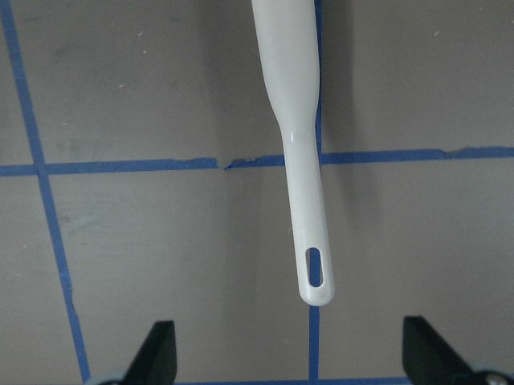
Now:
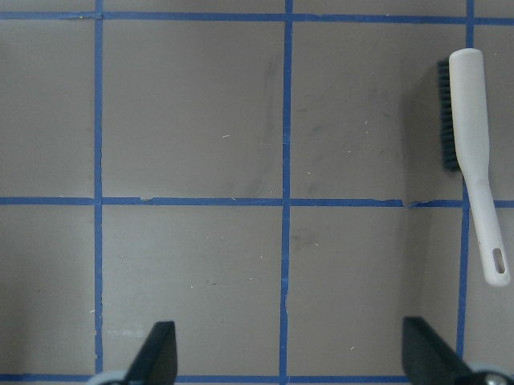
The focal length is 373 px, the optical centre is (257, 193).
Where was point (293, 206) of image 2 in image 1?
[52, 175]
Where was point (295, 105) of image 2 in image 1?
[21, 11]
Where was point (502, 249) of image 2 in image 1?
[322, 249]
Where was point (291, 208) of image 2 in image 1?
[50, 177]
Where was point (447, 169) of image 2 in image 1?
hidden
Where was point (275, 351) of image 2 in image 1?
[71, 358]
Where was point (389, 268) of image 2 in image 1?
[206, 254]
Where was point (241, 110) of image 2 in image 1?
out of view
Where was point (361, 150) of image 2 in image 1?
[141, 82]
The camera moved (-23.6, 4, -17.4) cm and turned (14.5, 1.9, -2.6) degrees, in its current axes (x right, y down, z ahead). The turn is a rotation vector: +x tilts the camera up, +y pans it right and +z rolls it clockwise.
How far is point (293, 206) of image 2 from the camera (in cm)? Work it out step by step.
Match in image 1: (52, 175)
Lens distortion: small
Without the rotation = (52, 175) rotated by (-14.5, -1.9, 2.6) degrees = (31, 261)
Shift in x = 31 - 293 = -262 px
Pixels from centre = 31 - 257 = -226 px
Depth = (focal length * move right - pixels from centre * move ahead) / shift = (373 * (-23.6) - (-226) * (-17.4)) / (-262) = (-8802.8 - 3932.4) / (-262) = -12735.2 / (-262) = 48.6 cm
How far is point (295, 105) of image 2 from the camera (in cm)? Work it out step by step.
Match in image 1: (21, 11)
Lens distortion: small
Without the rotation = (21, 11) rotated by (-14.5, -1.9, 2.6) degrees = (31, 105)
Shift in x = 31 - 295 = -264 px
Pixels from centre = 31 - 257 = -226 px
Depth = (focal length * move right - pixels from centre * move ahead) / shift = (373 * (-23.6) - (-226) * (-17.4)) / (-264) = (-8802.8 - 3932.4) / (-264) = -12735.2 / (-264) = 48.2 cm
